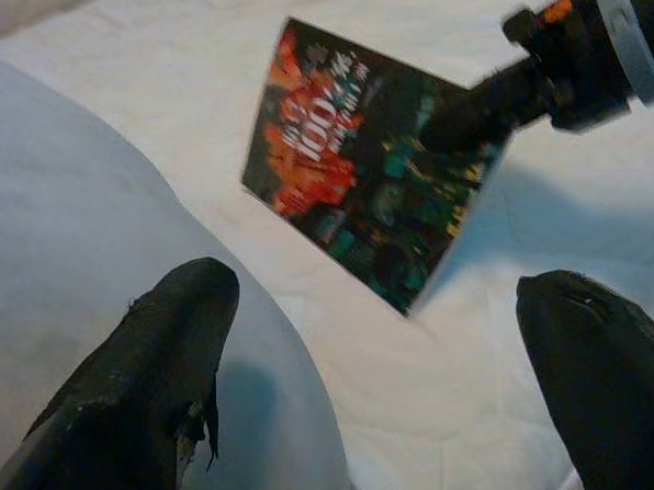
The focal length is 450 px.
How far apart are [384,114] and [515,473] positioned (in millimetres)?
232

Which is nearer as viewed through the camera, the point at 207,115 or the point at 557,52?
the point at 557,52

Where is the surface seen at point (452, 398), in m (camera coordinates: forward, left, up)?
(0.263, -0.075, -0.092)

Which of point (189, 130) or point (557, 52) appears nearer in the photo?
point (557, 52)

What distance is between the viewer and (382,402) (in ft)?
0.873

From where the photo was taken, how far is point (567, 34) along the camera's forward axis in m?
0.207

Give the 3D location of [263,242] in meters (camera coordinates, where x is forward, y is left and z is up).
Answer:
(0.368, 0.051, 0.001)

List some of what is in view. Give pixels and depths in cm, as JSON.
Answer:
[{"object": "book", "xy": [365, 173], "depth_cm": 31.9}]

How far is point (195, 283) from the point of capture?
8.6 centimetres

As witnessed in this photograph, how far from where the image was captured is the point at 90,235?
0.497 feet

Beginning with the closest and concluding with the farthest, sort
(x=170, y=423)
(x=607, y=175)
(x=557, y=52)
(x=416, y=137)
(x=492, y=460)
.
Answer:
(x=170, y=423), (x=557, y=52), (x=492, y=460), (x=416, y=137), (x=607, y=175)

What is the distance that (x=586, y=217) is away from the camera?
1.062 ft

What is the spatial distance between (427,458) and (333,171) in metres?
0.204

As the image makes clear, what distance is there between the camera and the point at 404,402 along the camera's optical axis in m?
0.264

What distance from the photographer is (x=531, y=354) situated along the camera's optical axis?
0.094 m

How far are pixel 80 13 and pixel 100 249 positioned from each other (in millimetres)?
946

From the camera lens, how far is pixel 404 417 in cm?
26.0

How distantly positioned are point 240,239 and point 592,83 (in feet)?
0.880
